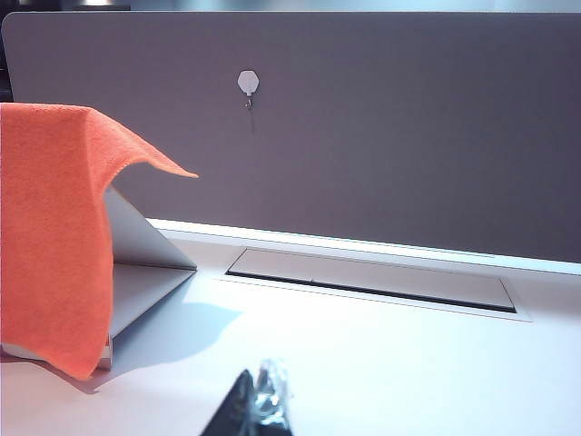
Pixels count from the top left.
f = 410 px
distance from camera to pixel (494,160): 562mm.
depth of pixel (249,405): 94mm.
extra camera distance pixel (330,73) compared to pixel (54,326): 205mm.
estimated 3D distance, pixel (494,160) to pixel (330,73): 252mm.
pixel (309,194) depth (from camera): 634mm.
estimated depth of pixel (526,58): 514mm.
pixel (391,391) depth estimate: 366mm.
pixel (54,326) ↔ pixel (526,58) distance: 596mm.
